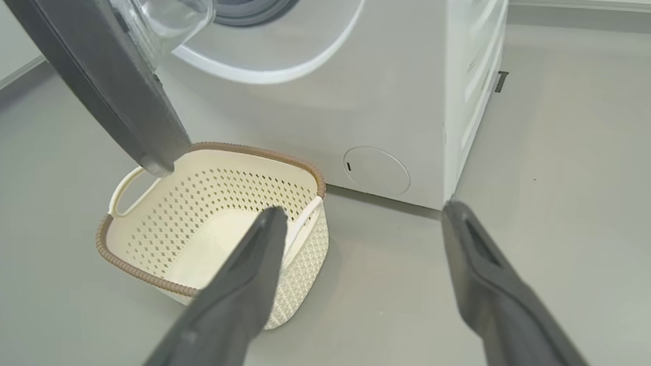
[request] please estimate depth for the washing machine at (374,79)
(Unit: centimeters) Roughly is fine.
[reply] 47 cm.
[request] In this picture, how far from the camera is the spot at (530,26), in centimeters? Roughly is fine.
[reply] 96 cm.
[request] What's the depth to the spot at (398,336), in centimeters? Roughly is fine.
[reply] 51 cm.
